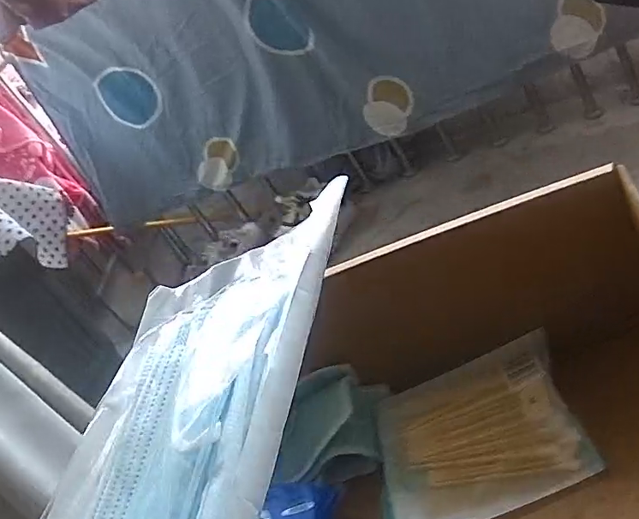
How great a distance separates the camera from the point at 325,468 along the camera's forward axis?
387 mm

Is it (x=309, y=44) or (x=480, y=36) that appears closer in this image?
(x=480, y=36)

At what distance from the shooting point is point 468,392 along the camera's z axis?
0.378 m

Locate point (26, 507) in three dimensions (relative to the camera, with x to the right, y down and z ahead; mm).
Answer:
(-556, 464, 1068)

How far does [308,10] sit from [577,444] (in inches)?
56.81

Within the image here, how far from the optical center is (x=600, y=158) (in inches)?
54.95

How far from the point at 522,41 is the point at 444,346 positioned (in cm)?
131.5

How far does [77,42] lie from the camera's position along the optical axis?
5.635 ft

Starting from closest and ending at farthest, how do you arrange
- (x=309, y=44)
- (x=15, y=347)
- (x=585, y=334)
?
(x=585, y=334) < (x=15, y=347) < (x=309, y=44)

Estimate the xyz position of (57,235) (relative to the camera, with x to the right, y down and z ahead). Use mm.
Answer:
(-669, -81, 1572)

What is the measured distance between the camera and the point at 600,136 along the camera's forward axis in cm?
146.5

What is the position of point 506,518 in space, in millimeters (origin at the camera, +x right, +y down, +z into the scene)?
(103, 130, 310)

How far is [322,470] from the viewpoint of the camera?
1.267 ft

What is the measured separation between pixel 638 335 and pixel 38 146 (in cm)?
200.8

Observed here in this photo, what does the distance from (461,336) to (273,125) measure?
145.7 cm

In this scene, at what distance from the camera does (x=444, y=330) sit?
1.277 ft

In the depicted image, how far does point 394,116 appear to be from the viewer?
168.5cm

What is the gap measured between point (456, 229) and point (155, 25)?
152.9 cm

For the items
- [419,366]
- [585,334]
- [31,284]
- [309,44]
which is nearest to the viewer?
[585,334]

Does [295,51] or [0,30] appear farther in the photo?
[295,51]

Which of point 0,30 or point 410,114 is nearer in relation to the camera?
point 0,30

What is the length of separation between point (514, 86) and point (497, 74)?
5.4 cm

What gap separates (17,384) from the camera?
115.6cm
